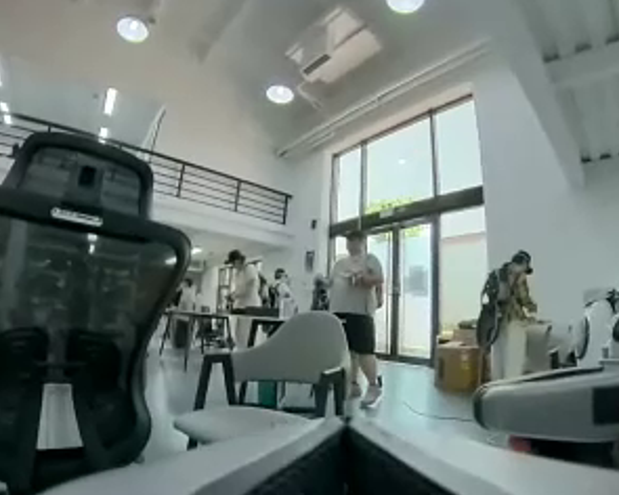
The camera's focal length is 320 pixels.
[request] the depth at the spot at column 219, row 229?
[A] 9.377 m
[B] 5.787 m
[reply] B
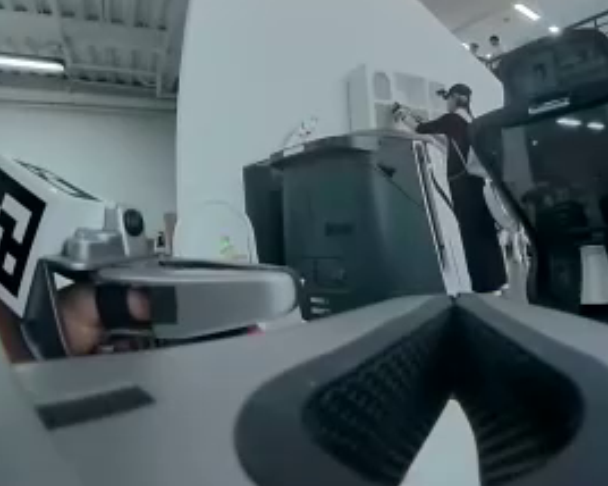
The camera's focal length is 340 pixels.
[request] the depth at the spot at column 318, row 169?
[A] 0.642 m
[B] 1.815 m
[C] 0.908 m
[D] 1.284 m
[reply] D
